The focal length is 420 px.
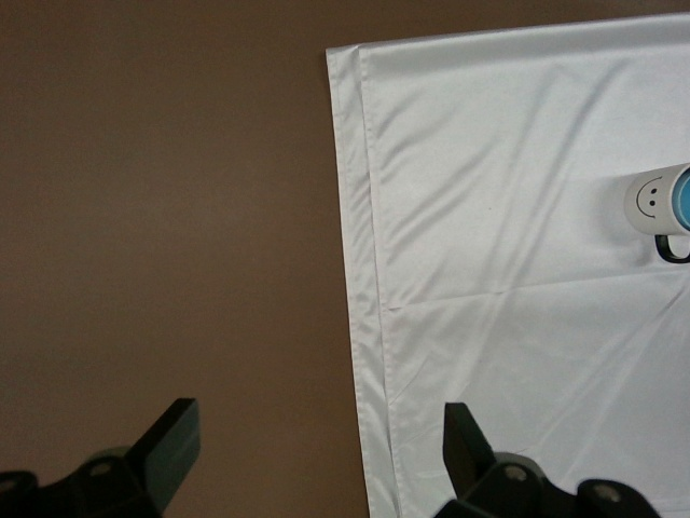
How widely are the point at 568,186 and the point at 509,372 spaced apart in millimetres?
269

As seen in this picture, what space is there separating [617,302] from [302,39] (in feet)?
1.83

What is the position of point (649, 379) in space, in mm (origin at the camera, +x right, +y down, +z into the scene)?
(427, 164, 587)

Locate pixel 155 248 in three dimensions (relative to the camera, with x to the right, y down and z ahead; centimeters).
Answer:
(-26.1, -2.0, 56.3)

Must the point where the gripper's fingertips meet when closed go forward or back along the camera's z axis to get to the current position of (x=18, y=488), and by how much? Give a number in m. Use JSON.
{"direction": "back", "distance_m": 0.066}

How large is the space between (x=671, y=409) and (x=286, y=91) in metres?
0.70

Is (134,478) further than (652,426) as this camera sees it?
No

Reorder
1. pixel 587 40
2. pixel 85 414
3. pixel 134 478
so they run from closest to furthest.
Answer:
1. pixel 134 478
2. pixel 587 40
3. pixel 85 414

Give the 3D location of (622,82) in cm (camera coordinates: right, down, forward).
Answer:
(36.6, -24.1, 55.2)

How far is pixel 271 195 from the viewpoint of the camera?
1.840 feet

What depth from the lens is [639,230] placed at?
1.836 feet

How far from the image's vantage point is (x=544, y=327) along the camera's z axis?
22.78 inches

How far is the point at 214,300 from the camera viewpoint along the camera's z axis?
22.47 inches

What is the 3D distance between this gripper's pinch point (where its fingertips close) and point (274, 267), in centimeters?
41.8

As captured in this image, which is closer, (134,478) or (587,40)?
(134,478)

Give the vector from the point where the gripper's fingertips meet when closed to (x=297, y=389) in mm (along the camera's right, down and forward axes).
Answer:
(-61, 113, 418)

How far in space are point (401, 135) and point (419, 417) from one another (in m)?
0.39

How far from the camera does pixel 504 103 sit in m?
0.55

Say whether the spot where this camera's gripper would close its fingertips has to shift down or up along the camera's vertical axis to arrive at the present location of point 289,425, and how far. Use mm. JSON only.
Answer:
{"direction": "down", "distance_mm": 166}

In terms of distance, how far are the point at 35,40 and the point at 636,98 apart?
79.6 centimetres

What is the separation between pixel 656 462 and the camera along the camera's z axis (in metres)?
0.60

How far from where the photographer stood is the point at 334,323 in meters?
0.57

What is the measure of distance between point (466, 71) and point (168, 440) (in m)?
0.56

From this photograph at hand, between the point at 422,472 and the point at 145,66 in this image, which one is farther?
the point at 422,472

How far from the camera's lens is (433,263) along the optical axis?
1.867 feet

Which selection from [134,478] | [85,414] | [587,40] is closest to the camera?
[134,478]

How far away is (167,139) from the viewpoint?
1.811 feet
